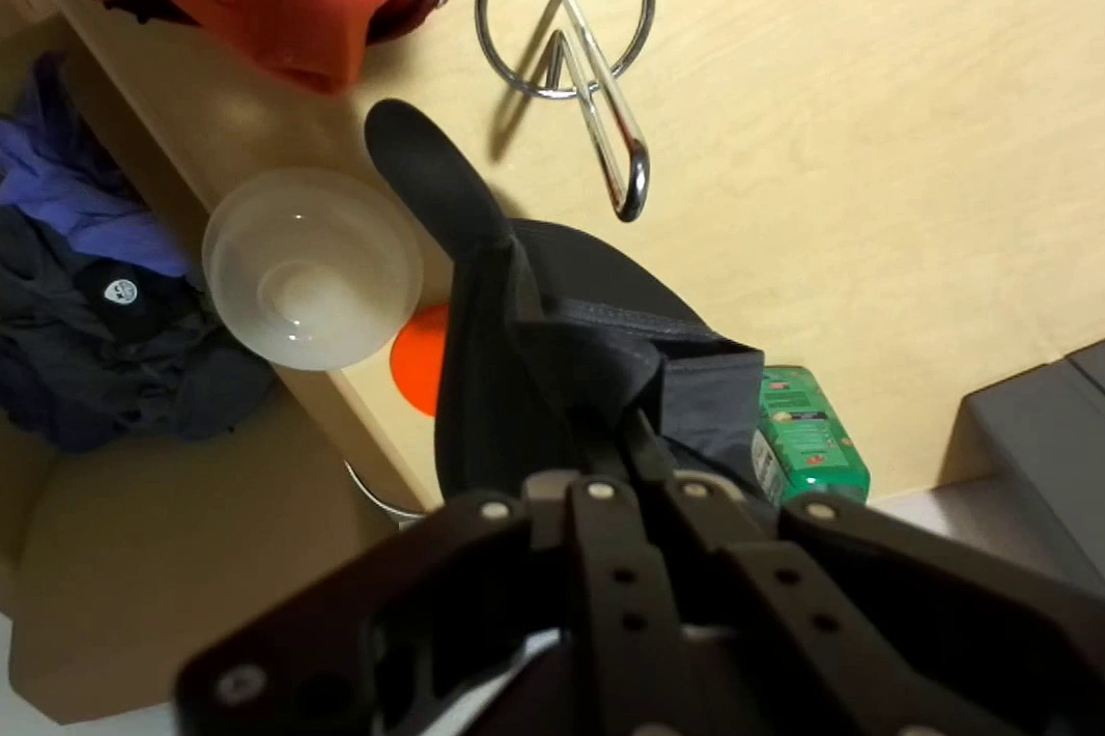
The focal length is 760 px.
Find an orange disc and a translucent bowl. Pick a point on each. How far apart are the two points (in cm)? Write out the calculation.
Orange disc: pixel (420, 359), depth ≈ 74.4 cm
Translucent bowl: pixel (311, 271), depth ≈ 66.7 cm
Offset across the image ≈ 11.9 cm
Depth offset = 74.4 - 66.7 = 7.7 cm
Straight-line distance = √(offset across the image² + depth offset²) = √(11.9² + 7.7²) = 14.2 cm
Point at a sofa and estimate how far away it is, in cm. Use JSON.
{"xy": [187, 571], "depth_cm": 101.5}
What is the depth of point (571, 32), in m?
0.584
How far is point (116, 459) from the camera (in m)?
1.185
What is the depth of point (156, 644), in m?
0.982
